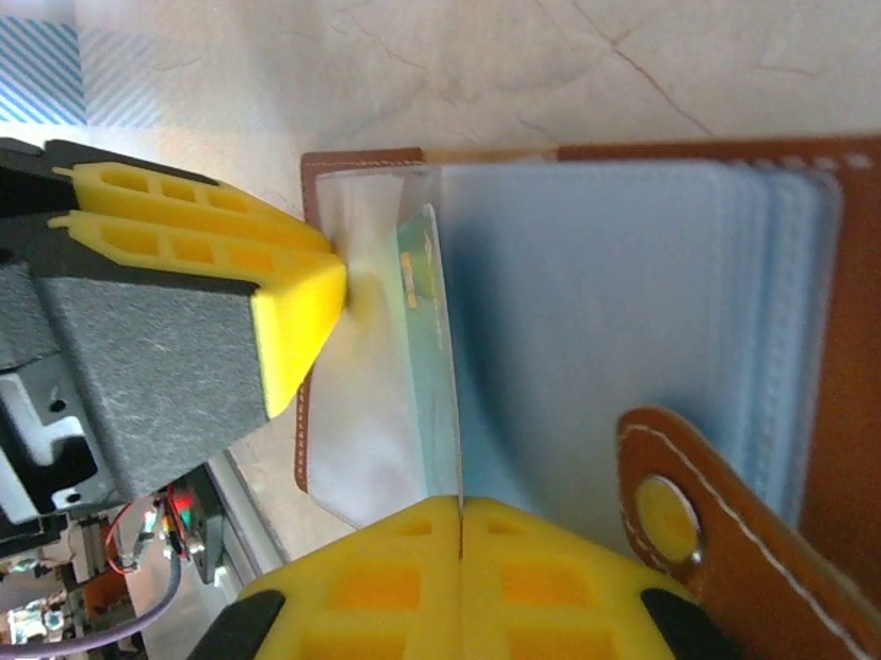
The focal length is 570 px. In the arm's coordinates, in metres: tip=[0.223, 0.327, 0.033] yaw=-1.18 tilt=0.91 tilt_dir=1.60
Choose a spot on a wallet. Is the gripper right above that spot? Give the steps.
Wallet: at (857, 515)
Spot straight below the gripper: (514, 504)
Offset right in the picture ≈ 0.049 m
Offset up in the picture ≈ 0.018 m
Picture right, in the arm's axes = (cos(yaw), sin(yaw)) = (cos(-1.18), sin(-1.18)) = (0.381, -0.925)
Picture up, in the arm's axes = (-sin(yaw), cos(yaw)) = (0.925, 0.381)
Move = offset right × picture right + offset up × picture up = 0.049 × (0.381, -0.925) + 0.018 × (0.925, 0.381) = (0.035, -0.038) m
Goal = tip + move = (0.223, 0.327) + (0.035, -0.038) = (0.258, 0.289) m
Distance to move = √(0.035² + (-0.038)²) = 0.052 m
Lined up (within 0.02 m)? 0.052 ≥ 0.02, so no
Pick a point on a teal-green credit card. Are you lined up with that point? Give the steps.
Teal-green credit card: at (418, 238)
Spot straight below the gripper: (514, 504)
Offset right in the picture ≈ -0.021 m
Offset up in the picture ≈ 0.046 m
Picture right, in the arm's axes = (cos(yaw), sin(yaw)) = (cos(-1.18), sin(-1.18)) = (0.381, -0.925)
Picture up, in the arm's axes = (-sin(yaw), cos(yaw)) = (0.925, 0.381)
Move = offset right × picture right + offset up × picture up = -0.021 × (0.381, -0.925) + 0.046 × (0.925, 0.381) = (0.035, 0.037) m
Goal = tip + move = (0.223, 0.327) + (0.035, 0.037) = (0.258, 0.364) m
Distance to move = √(0.035² + 0.037²) = 0.051 m
Lined up (within 0.02 m)? 0.051 ≥ 0.02, so no
